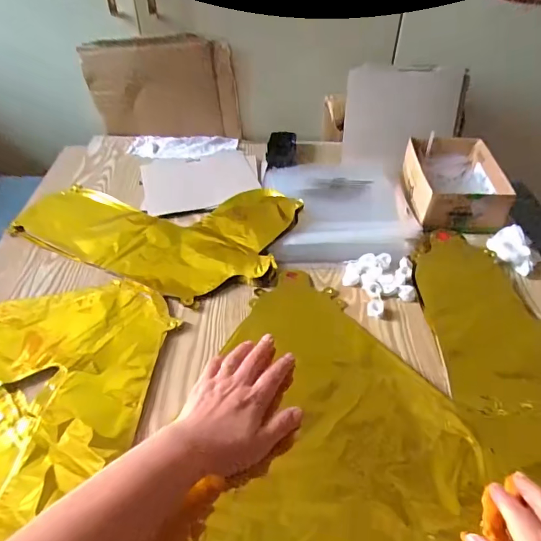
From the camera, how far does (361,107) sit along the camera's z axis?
2.625 feet

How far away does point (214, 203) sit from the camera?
2.331ft

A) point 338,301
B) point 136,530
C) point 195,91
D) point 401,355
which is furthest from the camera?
point 195,91

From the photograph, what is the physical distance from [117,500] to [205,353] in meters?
0.201

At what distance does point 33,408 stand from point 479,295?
0.550 metres

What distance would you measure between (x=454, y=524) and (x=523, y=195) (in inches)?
26.53

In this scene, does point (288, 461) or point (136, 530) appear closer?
point (136, 530)

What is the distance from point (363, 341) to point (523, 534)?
22.9 centimetres

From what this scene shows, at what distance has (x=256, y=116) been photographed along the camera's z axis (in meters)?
0.890

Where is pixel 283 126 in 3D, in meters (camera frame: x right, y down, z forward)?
(0.029, -0.323, 0.934)

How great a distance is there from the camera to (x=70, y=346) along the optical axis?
1.559 feet

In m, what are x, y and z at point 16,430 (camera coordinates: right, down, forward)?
(-0.249, 0.156, 0.406)

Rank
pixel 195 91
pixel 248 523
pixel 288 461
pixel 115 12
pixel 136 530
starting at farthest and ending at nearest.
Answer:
1. pixel 195 91
2. pixel 115 12
3. pixel 288 461
4. pixel 248 523
5. pixel 136 530

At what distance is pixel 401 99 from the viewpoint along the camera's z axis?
79.6cm

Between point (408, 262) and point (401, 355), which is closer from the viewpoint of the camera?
point (401, 355)

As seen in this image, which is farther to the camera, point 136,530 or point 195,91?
point 195,91

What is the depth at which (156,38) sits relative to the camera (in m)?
0.797

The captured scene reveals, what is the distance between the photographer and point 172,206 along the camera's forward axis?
0.698 metres

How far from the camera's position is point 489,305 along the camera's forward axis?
0.548m

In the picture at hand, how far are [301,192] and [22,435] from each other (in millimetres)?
547

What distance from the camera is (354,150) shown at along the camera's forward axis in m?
0.829

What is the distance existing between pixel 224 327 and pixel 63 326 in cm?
19.3

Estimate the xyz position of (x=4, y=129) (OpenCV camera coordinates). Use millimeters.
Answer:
(-686, -364, 1072)
